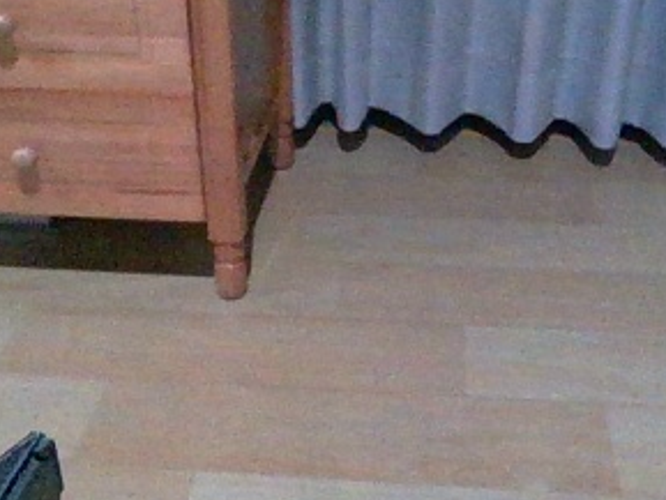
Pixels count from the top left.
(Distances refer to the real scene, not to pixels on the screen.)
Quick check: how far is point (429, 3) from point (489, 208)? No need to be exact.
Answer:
approximately 0.30 meters
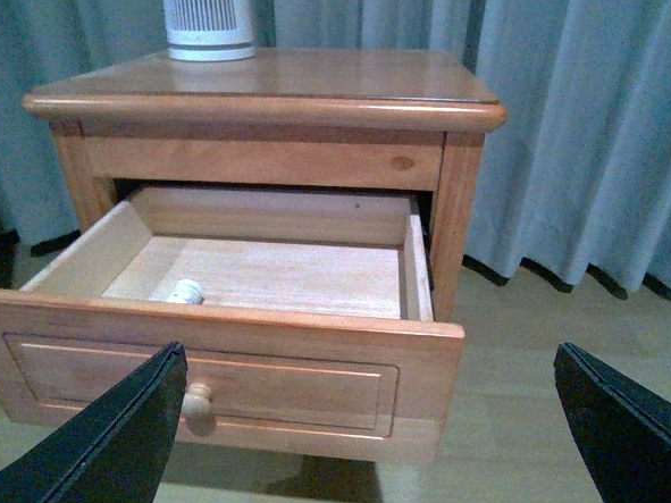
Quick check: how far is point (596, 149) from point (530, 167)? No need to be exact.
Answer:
approximately 0.14 meters
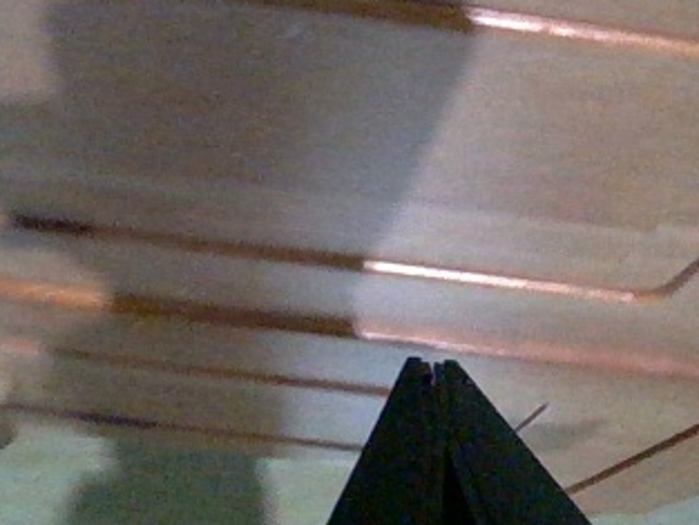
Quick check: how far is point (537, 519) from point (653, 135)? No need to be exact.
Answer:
approximately 0.06 meters
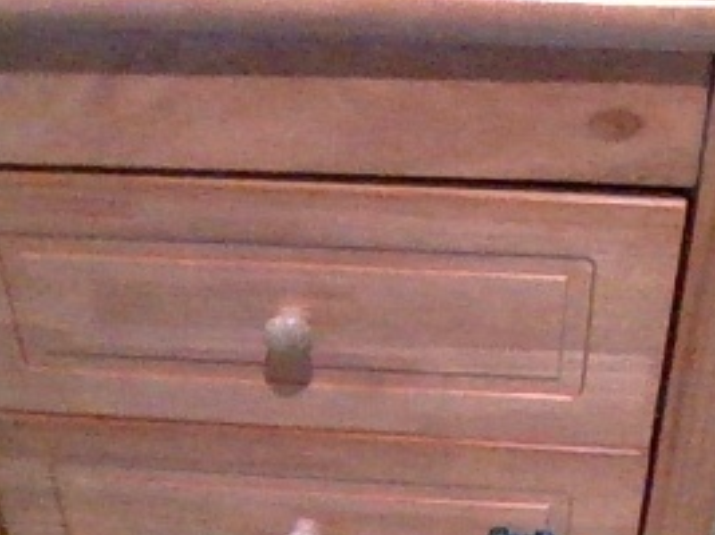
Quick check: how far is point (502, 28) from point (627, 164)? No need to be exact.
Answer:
approximately 0.09 meters
